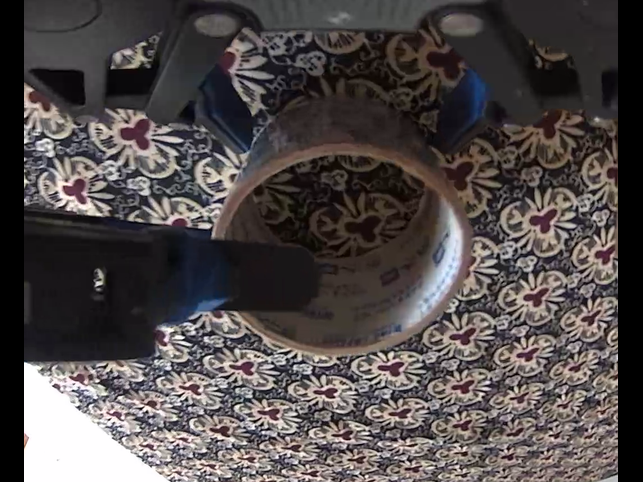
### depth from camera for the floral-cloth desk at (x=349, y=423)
By my estimate, the floral-cloth desk at (x=349, y=423) is 27.0cm from the camera.

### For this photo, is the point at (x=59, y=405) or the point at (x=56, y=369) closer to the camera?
Between the point at (x=59, y=405) and the point at (x=56, y=369), the lens is nearest to the point at (x=56, y=369).

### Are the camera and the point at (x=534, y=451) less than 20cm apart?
No

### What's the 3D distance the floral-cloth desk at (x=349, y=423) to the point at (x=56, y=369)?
Between the floral-cloth desk at (x=349, y=423) and the point at (x=56, y=369), the distance is 21.8cm.

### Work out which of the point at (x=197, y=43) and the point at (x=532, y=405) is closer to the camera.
The point at (x=197, y=43) and the point at (x=532, y=405) differ in depth, and the closer of them is the point at (x=197, y=43).

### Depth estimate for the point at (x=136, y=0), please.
From the viewpoint of this photo, the point at (x=136, y=0) is 5.4cm away.

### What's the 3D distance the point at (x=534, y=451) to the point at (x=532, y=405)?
The Euclidean distance from the point at (x=534, y=451) to the point at (x=532, y=405) measures 8.9cm.

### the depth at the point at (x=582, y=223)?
The distance from the camera to the point at (x=582, y=223) is 18.1cm.

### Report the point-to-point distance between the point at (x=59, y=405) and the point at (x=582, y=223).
As the crow flies, the point at (x=59, y=405) to the point at (x=582, y=223) is 40.6cm.

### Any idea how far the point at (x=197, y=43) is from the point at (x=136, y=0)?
The point at (x=136, y=0) lies at a distance from the point at (x=197, y=43) of about 1.5cm.

